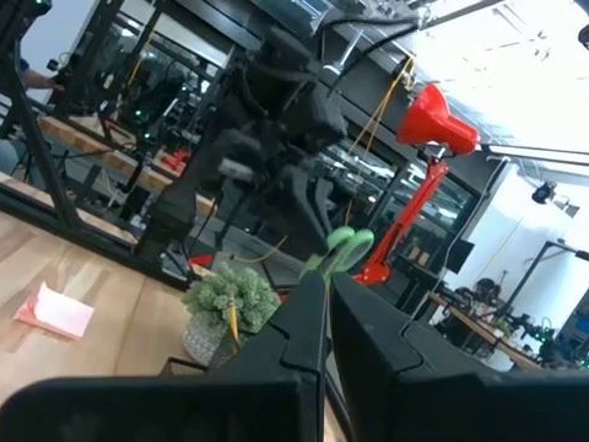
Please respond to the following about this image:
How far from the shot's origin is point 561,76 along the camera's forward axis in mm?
3373

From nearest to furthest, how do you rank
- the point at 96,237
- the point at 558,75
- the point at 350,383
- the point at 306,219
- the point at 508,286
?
the point at 350,383 → the point at 306,219 → the point at 96,237 → the point at 558,75 → the point at 508,286

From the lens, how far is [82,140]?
164.0 centimetres

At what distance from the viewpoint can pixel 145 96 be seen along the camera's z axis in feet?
6.477

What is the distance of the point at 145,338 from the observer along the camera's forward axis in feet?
1.826

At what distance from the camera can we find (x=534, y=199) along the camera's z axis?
183.35 inches

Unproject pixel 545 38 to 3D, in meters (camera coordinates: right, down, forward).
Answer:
(1.966, -1.428, 3.096)

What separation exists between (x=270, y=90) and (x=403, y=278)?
4312 mm

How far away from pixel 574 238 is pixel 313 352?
17.408 ft

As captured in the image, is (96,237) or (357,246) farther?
(96,237)

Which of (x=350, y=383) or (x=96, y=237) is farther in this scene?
(x=96, y=237)

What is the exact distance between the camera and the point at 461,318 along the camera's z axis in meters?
3.512

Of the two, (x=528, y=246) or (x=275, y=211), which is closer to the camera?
(x=275, y=211)

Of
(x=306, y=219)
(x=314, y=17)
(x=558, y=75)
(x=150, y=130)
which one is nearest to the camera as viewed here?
(x=306, y=219)

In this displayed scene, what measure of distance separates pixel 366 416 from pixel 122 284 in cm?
66.1

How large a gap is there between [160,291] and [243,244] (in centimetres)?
388.2

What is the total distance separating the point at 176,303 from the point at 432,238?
4.524 meters

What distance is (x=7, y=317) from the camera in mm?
450

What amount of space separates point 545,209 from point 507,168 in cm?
63.3

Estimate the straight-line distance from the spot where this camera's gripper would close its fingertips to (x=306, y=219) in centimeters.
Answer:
22.9

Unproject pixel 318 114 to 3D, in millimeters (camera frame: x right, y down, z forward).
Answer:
(21, -92, 349)

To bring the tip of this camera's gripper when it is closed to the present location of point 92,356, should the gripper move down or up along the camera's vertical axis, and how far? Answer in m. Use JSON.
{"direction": "down", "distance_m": 0.139}

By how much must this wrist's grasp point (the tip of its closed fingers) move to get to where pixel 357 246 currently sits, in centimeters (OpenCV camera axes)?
(4.2, 0.3, 23.0)

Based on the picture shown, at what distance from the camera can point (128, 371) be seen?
475 mm

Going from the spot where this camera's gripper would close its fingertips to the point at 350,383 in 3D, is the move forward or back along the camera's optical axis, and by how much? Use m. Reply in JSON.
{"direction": "back", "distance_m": 0.022}

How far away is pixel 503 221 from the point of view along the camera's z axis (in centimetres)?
471.2

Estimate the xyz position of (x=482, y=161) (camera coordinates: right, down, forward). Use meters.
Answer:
(2.303, -0.729, 4.873)
